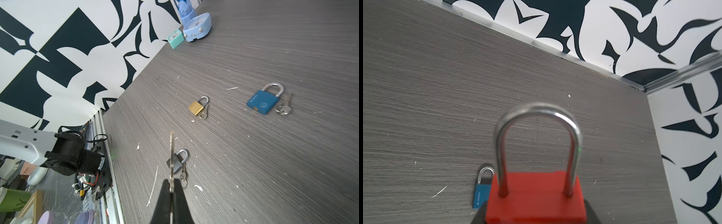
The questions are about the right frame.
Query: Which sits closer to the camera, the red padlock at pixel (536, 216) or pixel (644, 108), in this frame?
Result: red padlock at pixel (536, 216)
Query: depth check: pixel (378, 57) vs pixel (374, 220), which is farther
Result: pixel (378, 57)
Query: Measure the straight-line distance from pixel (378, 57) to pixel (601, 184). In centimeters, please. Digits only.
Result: 52.2
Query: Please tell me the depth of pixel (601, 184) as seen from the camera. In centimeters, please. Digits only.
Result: 49.1
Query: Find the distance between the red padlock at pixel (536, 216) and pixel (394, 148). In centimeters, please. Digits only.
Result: 30.3
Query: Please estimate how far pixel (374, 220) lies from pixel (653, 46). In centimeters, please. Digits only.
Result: 73.9
